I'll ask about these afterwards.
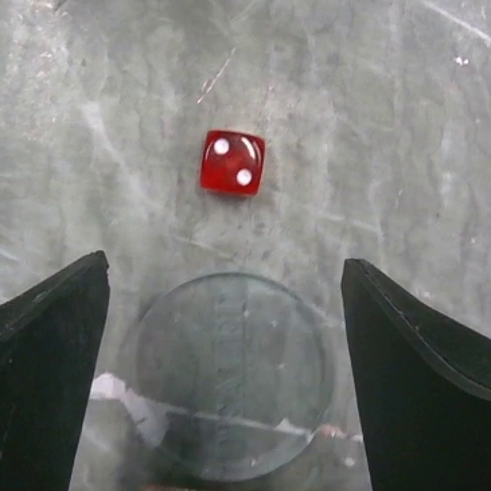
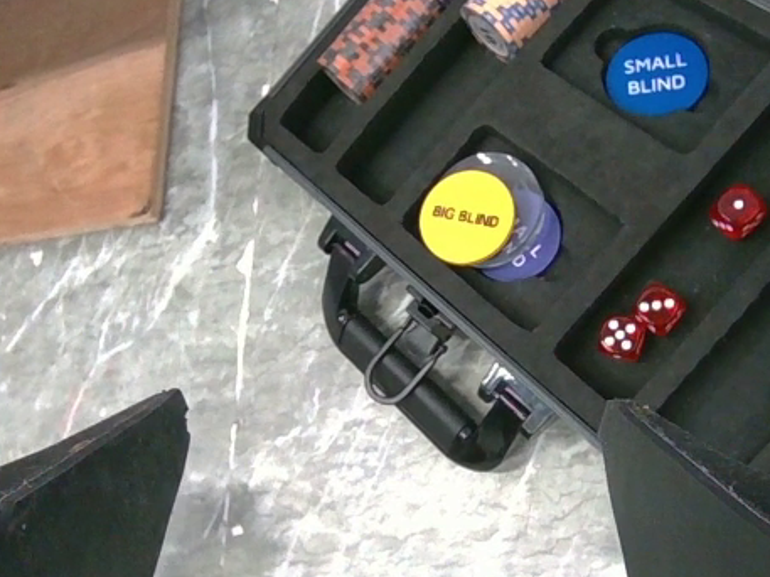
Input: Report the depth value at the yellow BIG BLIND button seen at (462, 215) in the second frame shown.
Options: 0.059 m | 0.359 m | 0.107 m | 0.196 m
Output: 0.359 m
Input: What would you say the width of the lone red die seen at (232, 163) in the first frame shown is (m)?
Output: 0.017 m
